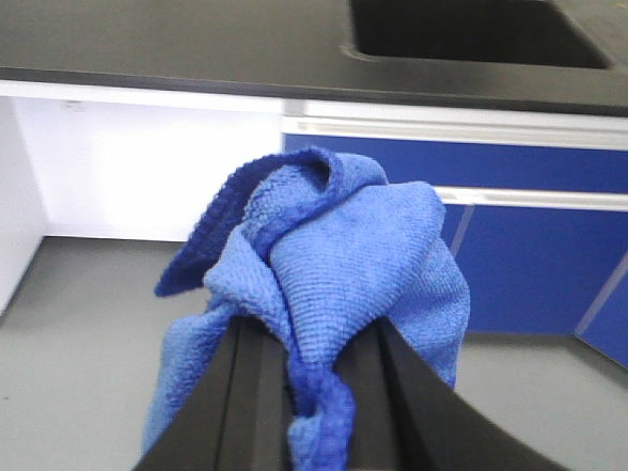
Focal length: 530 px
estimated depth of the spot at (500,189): 1046 millimetres
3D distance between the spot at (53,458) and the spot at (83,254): 614 millimetres
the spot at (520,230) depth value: 1121 millimetres
